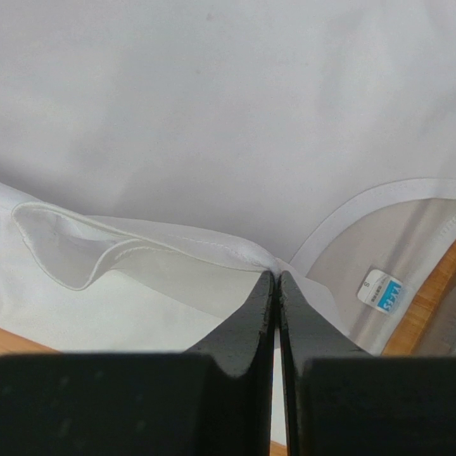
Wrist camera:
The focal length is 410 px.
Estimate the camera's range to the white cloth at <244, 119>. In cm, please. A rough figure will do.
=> 26
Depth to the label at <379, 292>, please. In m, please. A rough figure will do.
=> 0.29
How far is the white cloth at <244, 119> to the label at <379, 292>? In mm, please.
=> 150
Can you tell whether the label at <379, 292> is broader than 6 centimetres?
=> No.
